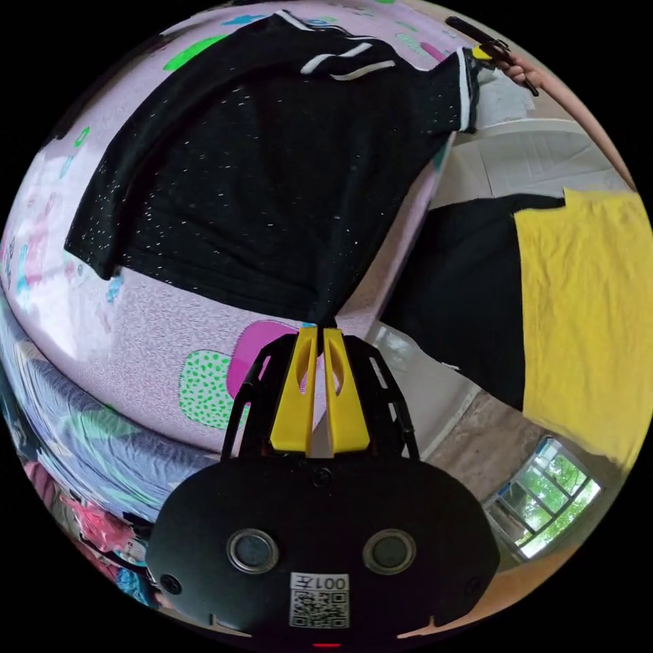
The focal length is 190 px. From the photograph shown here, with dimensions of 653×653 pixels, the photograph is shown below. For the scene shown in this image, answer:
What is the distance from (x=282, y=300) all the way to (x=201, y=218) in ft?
0.46

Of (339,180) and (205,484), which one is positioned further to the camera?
(339,180)

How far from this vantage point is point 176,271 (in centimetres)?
17.6

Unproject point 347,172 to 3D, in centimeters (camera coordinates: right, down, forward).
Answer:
(2.4, -20.4, 19.2)

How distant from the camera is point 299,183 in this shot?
0.18 m

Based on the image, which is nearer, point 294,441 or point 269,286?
point 294,441

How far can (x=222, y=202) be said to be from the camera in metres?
0.17

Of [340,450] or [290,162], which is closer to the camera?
[340,450]

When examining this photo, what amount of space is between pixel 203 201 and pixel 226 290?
113 mm

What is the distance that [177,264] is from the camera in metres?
0.17

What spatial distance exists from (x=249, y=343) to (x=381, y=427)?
8.46 inches

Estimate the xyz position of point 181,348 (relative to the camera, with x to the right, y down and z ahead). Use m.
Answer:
(-0.200, 0.021, 0.213)

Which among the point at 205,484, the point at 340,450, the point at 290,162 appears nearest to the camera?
the point at 205,484

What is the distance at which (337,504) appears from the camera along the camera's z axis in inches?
1.56

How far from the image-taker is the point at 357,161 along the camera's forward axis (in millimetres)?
187

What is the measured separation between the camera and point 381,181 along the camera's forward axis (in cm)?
21.1

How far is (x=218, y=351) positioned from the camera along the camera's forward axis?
0.758 ft

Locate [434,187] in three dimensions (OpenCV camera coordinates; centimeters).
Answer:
(17.7, -24.4, 23.7)

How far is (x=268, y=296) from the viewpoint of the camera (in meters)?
0.22

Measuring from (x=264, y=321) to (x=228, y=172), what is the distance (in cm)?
19.1

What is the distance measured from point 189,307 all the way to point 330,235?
0.20 meters

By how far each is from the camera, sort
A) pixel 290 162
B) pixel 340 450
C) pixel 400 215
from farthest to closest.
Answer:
pixel 400 215 > pixel 290 162 > pixel 340 450

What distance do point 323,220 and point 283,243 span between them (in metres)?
0.06
